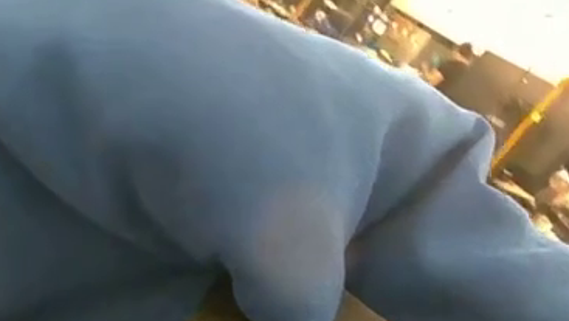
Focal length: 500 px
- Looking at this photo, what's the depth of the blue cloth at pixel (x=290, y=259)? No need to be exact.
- 0.08 metres
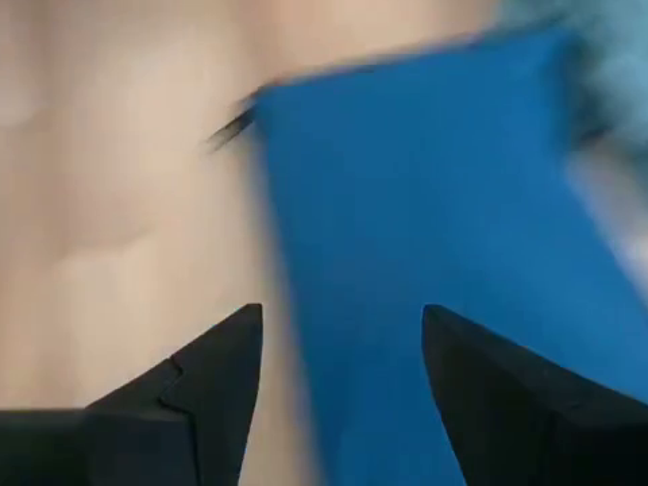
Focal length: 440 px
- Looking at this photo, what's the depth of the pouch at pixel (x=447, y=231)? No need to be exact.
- 0.17 metres
